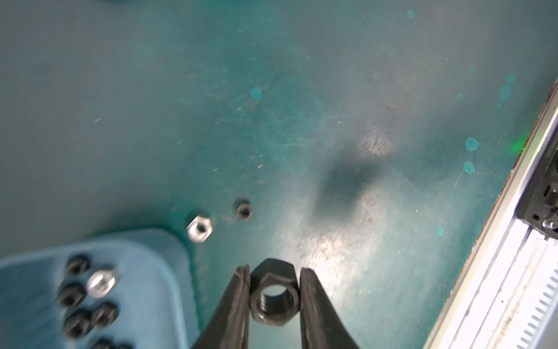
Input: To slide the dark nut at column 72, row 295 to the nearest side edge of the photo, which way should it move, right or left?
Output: Left
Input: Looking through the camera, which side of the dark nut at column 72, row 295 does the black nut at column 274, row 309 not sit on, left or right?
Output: Left
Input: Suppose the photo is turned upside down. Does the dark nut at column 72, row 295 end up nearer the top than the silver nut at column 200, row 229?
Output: Yes
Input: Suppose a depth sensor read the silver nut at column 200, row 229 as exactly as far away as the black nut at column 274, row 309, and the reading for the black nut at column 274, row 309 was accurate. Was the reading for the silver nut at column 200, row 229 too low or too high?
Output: Too low
